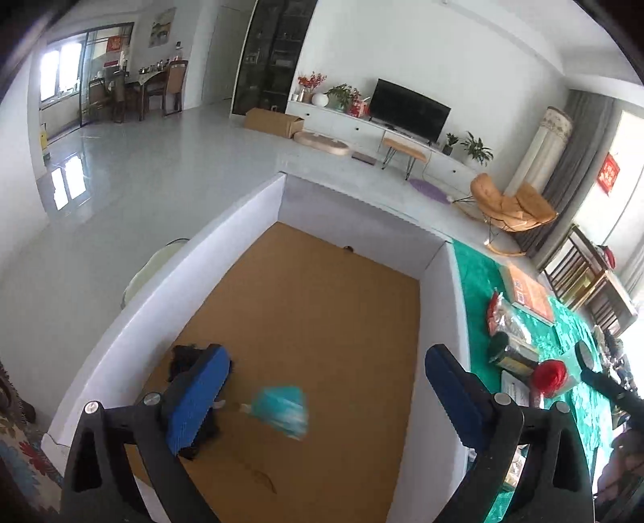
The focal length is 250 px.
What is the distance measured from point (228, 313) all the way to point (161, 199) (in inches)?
62.92

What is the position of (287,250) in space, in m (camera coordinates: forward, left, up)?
(0.367, 0.055, 0.040)

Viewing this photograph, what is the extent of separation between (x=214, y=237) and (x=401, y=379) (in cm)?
26.9

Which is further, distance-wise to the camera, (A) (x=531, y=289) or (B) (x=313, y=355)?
(A) (x=531, y=289)

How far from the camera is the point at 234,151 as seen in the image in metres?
2.046

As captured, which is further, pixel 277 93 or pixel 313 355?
pixel 277 93

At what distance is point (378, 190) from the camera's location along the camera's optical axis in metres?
2.082

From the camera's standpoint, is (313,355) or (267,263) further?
(267,263)

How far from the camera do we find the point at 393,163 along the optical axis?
2.646 m

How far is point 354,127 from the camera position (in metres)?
2.535

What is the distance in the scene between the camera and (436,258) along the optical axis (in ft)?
1.193

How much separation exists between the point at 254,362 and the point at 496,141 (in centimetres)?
336.3

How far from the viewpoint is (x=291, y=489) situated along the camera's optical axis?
16.3cm

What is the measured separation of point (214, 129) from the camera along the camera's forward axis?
7.862 ft

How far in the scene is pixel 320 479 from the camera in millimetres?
175

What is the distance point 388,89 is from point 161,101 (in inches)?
139.61

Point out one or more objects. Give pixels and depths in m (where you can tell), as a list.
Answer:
- red yarn ball [554,374]
- green cloth [475,282]: 0.480 m
- white-walled box [226,248]: 0.284 m
- dark tin [510,354]: 0.306 m
- orange book [527,293]: 0.481 m

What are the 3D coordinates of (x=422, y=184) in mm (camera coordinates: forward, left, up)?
(2533, -1109, 1062)
